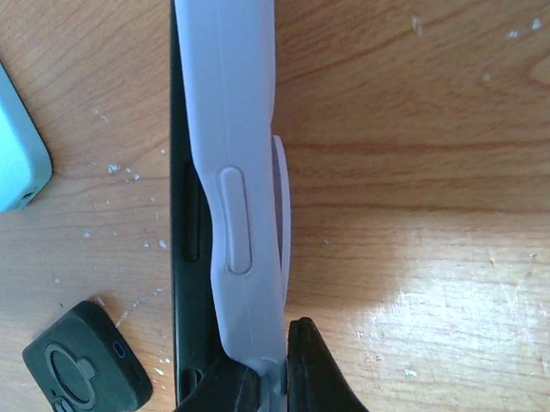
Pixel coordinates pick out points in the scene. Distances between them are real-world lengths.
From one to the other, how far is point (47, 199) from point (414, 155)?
0.213 meters

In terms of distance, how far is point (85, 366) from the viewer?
0.241 m

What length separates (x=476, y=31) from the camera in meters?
0.088

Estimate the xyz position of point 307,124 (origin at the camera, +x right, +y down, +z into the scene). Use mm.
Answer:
(10, -26, 118)

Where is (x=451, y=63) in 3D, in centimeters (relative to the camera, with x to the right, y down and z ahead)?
(4.4, -3.6, 9.3)

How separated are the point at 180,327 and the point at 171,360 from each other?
156mm

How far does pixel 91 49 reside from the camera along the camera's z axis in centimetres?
15.9

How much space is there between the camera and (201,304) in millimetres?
70

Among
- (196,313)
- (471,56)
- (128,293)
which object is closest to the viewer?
(196,313)

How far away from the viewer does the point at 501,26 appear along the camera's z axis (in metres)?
0.085

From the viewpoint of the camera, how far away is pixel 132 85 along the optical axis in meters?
0.153

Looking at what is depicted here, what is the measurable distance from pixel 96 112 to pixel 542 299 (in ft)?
0.602

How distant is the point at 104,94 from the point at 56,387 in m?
0.248

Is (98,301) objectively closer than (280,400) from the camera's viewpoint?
No

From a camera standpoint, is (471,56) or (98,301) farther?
(98,301)

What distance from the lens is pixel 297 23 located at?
0.359ft

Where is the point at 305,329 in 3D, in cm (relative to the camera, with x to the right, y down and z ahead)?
(0.7, 2.9, 8.8)

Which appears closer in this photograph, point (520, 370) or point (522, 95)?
point (522, 95)

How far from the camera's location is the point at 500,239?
100 millimetres

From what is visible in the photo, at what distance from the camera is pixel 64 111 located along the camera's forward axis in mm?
184

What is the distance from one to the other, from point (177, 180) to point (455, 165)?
0.074 metres

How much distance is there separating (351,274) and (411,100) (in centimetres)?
6.0

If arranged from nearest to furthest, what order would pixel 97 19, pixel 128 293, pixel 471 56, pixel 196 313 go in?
pixel 196 313, pixel 471 56, pixel 97 19, pixel 128 293
